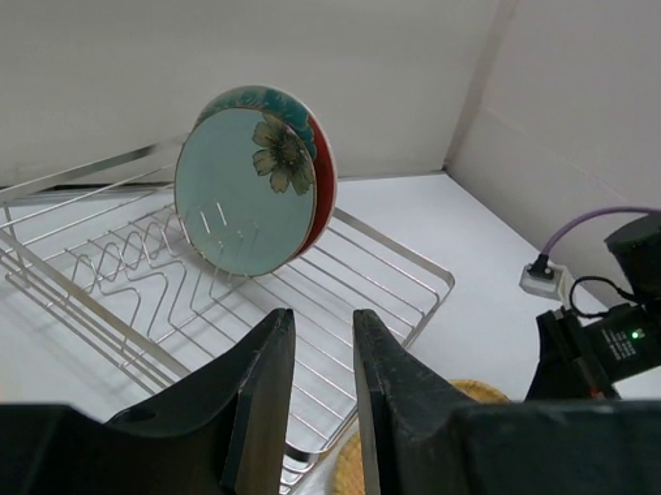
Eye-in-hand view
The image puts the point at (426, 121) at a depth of 1024 mm.
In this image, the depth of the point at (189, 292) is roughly 611 mm.
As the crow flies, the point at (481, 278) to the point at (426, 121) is 377 mm.
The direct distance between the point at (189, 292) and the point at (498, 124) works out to 716 mm.
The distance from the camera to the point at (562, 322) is 461 mm.
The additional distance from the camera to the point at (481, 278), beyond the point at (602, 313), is 338 mm.
